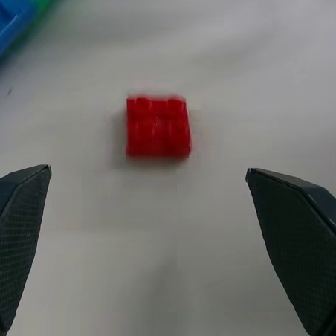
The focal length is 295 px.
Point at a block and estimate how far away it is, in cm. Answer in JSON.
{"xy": [157, 127], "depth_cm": 14.6}
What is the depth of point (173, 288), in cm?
11.7
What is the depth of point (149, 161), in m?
0.150
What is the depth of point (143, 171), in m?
0.147
